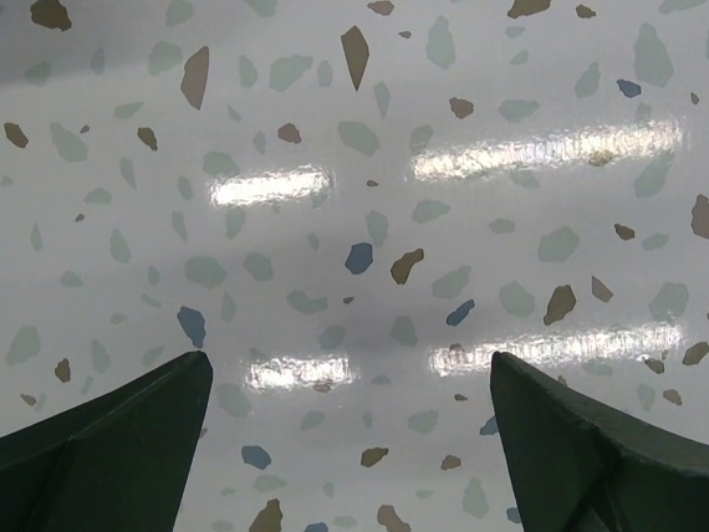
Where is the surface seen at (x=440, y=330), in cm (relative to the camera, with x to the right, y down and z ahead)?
(4.1, 3.0, 22.8)

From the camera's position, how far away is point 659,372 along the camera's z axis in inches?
8.62

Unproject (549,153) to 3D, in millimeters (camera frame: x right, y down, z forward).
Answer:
(87, -50, 215)

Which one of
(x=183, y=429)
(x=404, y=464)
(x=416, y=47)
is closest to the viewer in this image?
(x=183, y=429)

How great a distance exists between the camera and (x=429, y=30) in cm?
21.5

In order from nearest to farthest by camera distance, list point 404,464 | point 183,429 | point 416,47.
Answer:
point 183,429
point 416,47
point 404,464

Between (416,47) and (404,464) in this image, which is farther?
(404,464)

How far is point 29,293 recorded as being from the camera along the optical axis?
0.814 feet

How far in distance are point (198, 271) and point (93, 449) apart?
0.513ft

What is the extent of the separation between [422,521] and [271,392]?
101mm

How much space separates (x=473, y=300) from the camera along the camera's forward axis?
8.86 inches

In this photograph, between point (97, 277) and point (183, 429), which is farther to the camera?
point (97, 277)

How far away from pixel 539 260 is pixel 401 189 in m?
0.071

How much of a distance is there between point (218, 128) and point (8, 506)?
0.190 m

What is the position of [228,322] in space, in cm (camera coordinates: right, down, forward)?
(-6.1, 2.8, 23.9)

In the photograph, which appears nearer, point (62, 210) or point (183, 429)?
point (183, 429)

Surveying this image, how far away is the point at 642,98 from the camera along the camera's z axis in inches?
8.20

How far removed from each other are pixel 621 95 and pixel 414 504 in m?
0.216

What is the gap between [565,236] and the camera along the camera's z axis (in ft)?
0.714

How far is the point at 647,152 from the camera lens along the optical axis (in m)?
0.210

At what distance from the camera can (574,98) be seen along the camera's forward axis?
0.694ft

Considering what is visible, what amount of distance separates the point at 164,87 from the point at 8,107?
7.8 cm

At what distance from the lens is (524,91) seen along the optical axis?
213mm
